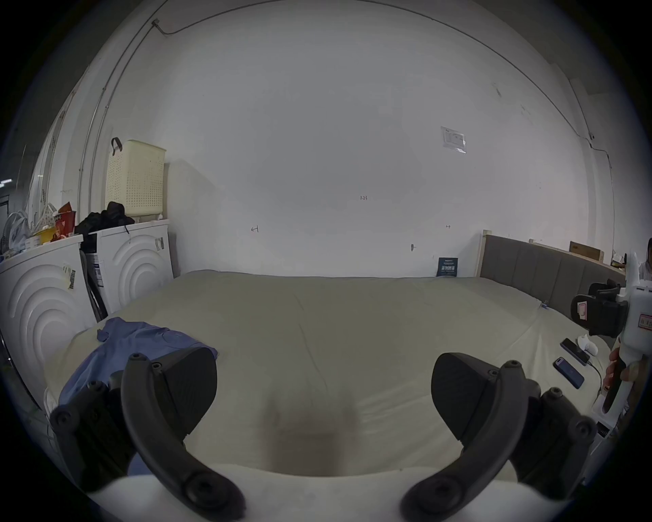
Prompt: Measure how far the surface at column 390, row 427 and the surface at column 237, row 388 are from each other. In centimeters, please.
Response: Looks like 30.6 cm.

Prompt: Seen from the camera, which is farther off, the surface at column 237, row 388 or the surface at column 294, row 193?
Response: The surface at column 294, row 193 is the more distant one.

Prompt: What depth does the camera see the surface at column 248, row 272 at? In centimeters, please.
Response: Approximately 115.2 cm.

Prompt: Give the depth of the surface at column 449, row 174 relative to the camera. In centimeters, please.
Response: It's about 104.6 cm away.

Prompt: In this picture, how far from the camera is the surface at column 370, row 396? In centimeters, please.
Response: Around 32.2 cm.

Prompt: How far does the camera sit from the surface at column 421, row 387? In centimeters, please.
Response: Estimated at 33.1 cm.

